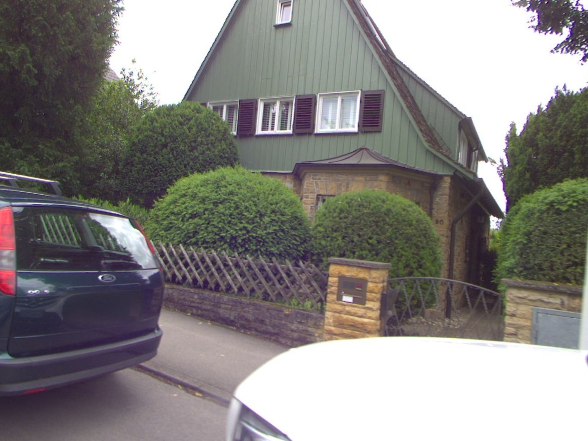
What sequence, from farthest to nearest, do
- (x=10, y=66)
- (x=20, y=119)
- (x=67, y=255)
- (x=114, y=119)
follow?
(x=114, y=119), (x=20, y=119), (x=10, y=66), (x=67, y=255)

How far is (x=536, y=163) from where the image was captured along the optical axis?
14093 mm

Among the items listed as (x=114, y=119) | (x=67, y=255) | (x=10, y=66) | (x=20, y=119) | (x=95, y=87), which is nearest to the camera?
(x=67, y=255)

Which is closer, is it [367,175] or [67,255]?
[67,255]

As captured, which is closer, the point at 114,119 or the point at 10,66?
the point at 10,66

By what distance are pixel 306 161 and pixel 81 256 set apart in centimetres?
896

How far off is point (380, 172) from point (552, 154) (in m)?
6.66

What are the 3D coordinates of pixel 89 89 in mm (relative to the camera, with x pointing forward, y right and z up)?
(11347, -5362, 3306)

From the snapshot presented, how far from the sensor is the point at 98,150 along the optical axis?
13640 millimetres

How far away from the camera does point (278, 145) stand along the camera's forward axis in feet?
41.6

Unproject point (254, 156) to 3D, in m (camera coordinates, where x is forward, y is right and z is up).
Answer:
(13.04, -1.16, 1.78)

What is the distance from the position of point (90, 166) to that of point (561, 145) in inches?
543

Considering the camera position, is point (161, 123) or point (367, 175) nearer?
point (367, 175)

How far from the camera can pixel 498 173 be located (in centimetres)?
1843

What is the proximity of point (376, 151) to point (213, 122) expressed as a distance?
13.8ft

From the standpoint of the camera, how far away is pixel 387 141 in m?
11.4

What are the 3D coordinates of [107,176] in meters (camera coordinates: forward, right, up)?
(13.36, -5.72, 1.31)

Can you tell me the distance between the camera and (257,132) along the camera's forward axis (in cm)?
1305

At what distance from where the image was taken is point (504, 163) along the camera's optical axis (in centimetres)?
1776

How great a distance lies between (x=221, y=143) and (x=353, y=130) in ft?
11.3

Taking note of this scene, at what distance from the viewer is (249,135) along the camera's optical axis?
42.9 feet

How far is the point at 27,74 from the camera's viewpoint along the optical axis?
29.5 ft

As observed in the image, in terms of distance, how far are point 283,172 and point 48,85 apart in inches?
243
